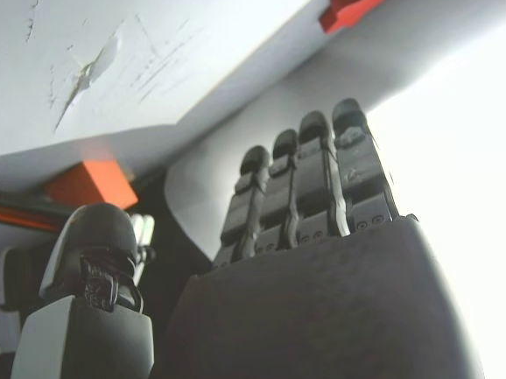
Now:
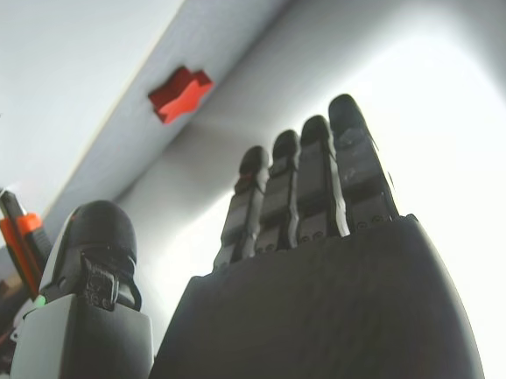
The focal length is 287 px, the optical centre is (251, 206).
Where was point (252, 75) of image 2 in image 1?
[413, 0]
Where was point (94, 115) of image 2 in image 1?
out of view
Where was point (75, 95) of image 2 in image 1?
out of view
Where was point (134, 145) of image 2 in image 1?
[280, 55]
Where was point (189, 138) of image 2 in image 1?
[316, 65]
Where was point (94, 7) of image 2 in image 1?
out of view
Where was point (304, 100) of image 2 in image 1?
[465, 33]
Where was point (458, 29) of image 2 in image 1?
out of view
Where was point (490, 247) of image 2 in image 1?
out of view
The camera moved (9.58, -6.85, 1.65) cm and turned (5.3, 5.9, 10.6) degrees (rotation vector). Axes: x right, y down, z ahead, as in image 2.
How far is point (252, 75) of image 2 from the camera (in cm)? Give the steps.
Match in image 1: (413, 0)
Lens distortion: small
With the camera's turn undone = (413, 0) rotated by (-5.3, -5.9, -10.6) degrees = (334, 25)
Parallax in x = 334 − 252 = 82 px
Pixels from centre = 334 − 251 = 83 px
Depth = (focal length × move right − pixels from centre × move ahead) ÷ parallax = (287 × 9.58 − 83 × 1.65) ÷ 82 = (2749.46 − 136.95) ÷ 82 = 2612.51 ÷ 82 = 31.9 cm
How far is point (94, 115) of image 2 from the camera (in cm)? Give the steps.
Match in image 1: out of view, so can't triangulate
Depth by eye ≈ 20.1 cm
